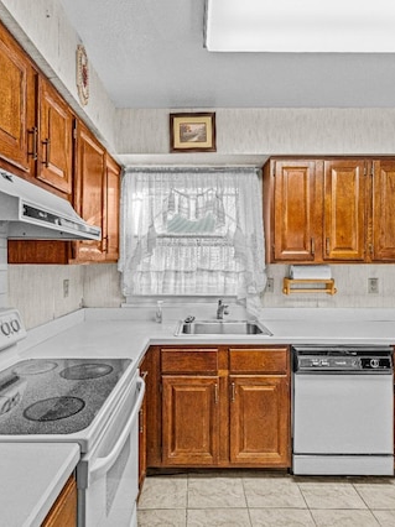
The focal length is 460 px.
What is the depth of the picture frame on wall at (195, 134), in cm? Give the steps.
Endpoints: (169, 131), (216, 131)
Real size ≈ 32.8 cm
Apparent size = 216 − 169 = 47 px
Distance from the camera = focal length × real size ÷ apparent size = 460 × 32.8 ÷ 47 = 321.0 cm
